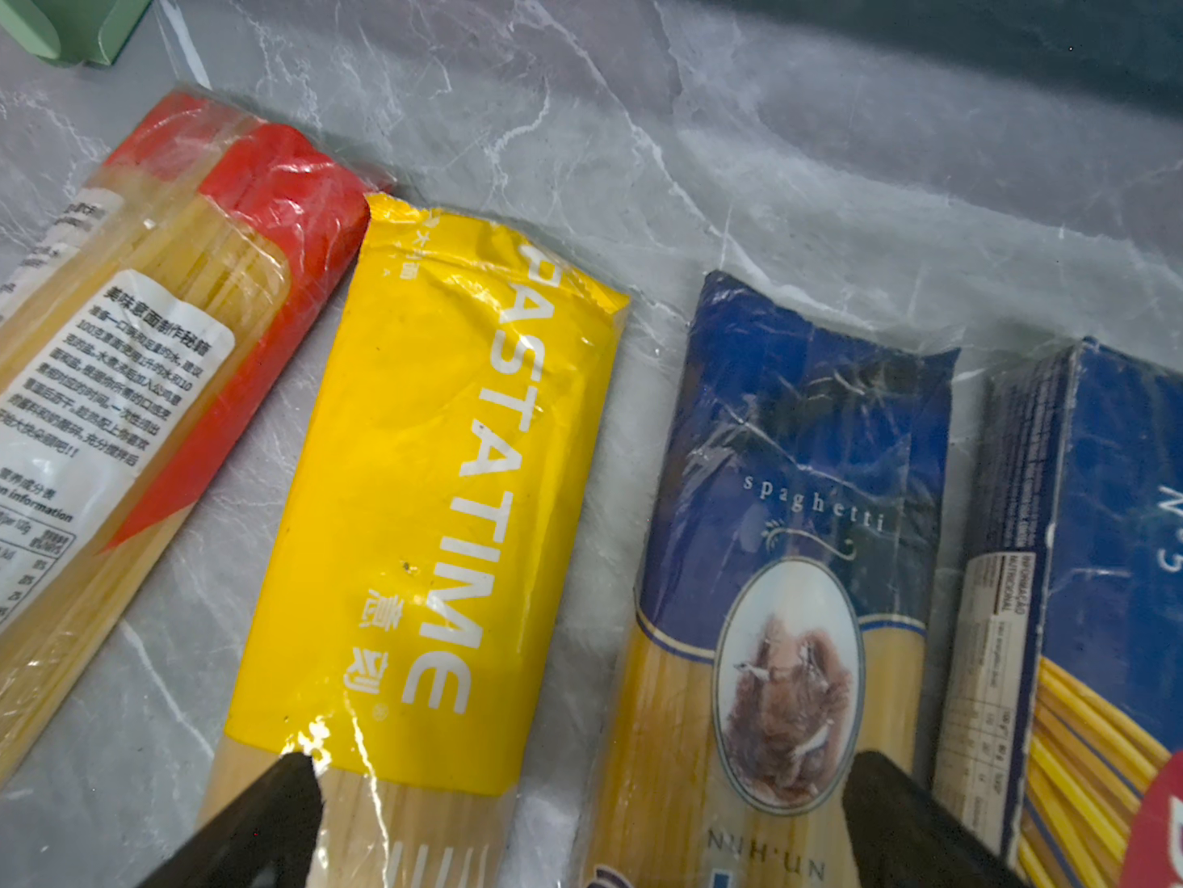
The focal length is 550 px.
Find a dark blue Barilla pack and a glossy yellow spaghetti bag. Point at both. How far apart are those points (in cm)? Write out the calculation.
Dark blue Barilla pack: at (1127, 749), depth ≈ 11.9 cm
Glossy yellow spaghetti bag: at (390, 678), depth ≈ 13.0 cm
Gap in the image plane ≈ 16.6 cm
Depth gap = 13.0 - 11.9 = 1.1 cm
Total distance = sqrt(gap in the image plane^2 + depth gap^2) = sqrt(16.6^2 + 1.1^2) = 16.6 cm
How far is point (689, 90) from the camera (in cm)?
21.3
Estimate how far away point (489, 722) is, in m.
0.134
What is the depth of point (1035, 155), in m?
0.205
